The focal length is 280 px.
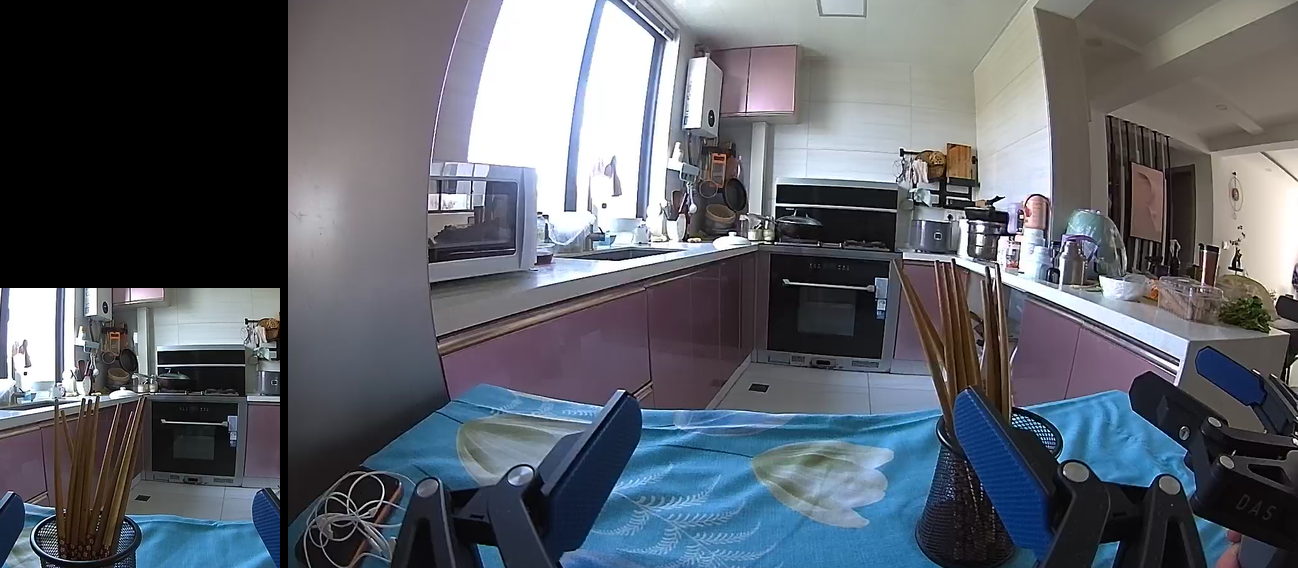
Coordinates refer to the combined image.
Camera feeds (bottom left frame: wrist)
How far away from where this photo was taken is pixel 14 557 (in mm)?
301

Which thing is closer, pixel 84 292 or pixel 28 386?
pixel 28 386

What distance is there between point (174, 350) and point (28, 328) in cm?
141.4

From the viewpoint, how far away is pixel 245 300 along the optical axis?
2471 mm

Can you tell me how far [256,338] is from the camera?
2478 mm

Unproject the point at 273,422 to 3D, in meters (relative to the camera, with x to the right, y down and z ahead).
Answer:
(1.083, -0.036, 2.099)

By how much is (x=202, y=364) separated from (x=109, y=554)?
2.581 meters

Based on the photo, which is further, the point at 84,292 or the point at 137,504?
the point at 84,292

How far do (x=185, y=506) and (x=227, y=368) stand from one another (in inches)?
53.18

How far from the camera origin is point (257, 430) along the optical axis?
7.068 ft

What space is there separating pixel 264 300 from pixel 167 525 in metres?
2.738

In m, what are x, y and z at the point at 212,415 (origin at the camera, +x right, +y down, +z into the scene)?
(0.599, -0.099, 2.263)

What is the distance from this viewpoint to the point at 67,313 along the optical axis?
235.2cm

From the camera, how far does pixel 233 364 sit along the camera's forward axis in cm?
252.4

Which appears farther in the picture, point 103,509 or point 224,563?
point 224,563

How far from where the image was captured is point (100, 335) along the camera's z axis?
8.883 feet

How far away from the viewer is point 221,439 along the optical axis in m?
2.270
